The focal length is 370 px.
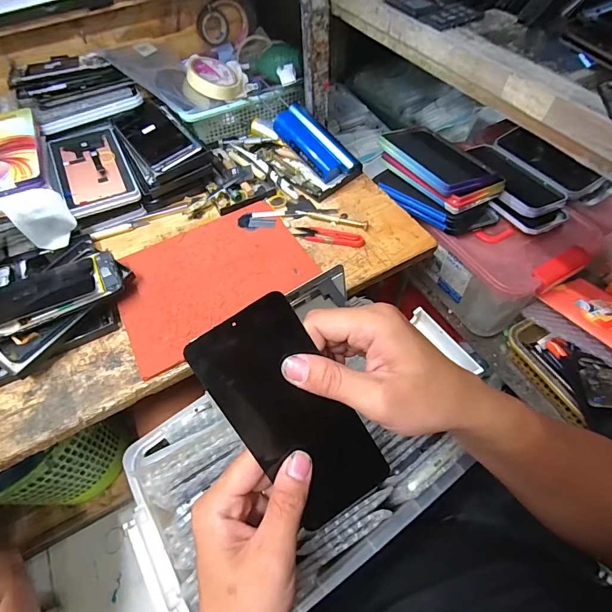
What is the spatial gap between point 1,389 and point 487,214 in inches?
27.00

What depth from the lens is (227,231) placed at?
1.798 ft

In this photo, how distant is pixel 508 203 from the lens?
1.844ft

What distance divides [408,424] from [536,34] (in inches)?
16.23

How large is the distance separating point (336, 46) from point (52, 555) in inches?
55.66

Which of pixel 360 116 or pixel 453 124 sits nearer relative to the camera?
pixel 453 124

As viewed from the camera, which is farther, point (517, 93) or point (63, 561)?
point (63, 561)

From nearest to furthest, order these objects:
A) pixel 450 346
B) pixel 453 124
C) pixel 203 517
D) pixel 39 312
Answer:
1. pixel 203 517
2. pixel 450 346
3. pixel 39 312
4. pixel 453 124

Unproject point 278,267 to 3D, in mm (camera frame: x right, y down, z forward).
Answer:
(-37, -53, 511)

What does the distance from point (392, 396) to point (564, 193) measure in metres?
0.545

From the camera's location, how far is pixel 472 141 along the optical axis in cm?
69.6

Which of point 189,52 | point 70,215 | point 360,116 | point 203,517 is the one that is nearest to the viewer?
point 203,517

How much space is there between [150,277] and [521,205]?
540 millimetres

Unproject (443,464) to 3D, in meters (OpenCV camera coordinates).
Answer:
(0.120, 0.138, 0.326)

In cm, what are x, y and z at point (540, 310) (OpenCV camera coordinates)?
(35.6, 0.7, 56.8)

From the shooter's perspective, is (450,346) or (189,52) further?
(189,52)

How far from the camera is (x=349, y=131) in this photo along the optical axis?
83.5 centimetres

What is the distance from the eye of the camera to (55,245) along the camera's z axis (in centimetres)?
52.1

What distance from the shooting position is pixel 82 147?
58.6cm

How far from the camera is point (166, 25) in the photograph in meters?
0.639

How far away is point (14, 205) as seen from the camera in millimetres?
469

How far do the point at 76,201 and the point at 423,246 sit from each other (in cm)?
48.5

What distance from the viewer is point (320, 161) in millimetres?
580
